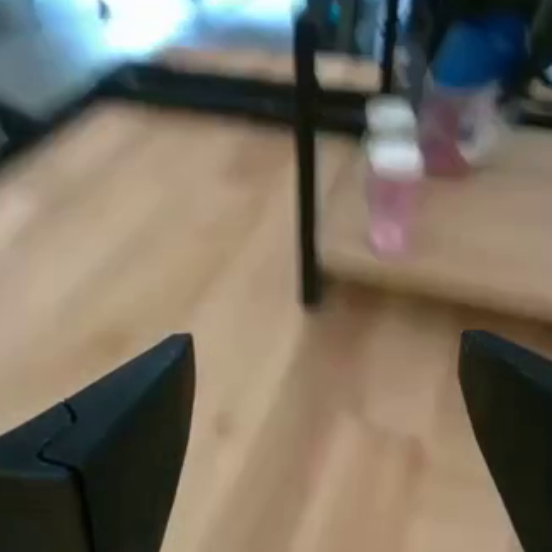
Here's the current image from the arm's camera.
In the image, the white cap seen at (397, 161) is, relative to the blue cap seen at (483, 46), on the left.
In image terms, the vertical direction the white cap seen at (397, 161) must move to reach the blue cap seen at (483, 46) is up.
